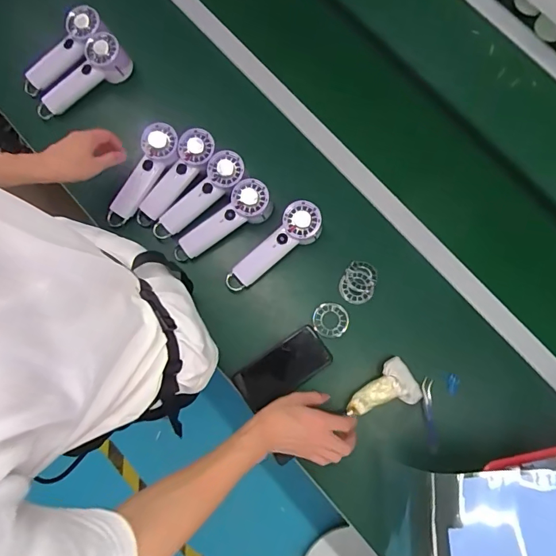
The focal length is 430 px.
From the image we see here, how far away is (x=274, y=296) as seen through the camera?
0.76m

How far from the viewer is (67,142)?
641 millimetres

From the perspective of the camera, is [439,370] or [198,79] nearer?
[439,370]

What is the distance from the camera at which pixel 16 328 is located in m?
0.26

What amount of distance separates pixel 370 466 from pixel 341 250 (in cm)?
36.8

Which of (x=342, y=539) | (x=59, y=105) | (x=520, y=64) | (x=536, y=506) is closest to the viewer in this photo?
(x=536, y=506)

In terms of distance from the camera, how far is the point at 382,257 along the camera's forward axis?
75.3 centimetres

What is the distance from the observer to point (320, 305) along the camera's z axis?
74.4 centimetres

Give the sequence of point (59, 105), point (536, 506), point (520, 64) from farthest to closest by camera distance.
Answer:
1. point (520, 64)
2. point (59, 105)
3. point (536, 506)

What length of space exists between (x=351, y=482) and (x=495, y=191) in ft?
2.06

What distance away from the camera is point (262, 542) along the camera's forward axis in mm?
1354

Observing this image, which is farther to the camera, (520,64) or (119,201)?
(520,64)

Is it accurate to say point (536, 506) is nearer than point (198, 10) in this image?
Yes

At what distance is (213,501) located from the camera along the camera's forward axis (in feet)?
1.61

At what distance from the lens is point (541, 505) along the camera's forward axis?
2.204 feet

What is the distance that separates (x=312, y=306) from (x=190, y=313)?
0.25 meters

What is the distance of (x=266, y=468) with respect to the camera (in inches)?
54.06

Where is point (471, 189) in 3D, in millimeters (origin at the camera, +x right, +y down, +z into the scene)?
(403, -185, 900)

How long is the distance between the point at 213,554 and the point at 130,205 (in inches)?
45.06

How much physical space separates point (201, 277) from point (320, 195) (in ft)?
0.85

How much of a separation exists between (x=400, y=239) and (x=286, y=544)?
1099 mm

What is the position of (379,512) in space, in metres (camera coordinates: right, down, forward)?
(0.161, 0.371, 0.683)

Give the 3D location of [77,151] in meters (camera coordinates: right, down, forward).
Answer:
(-0.302, -0.190, 0.651)
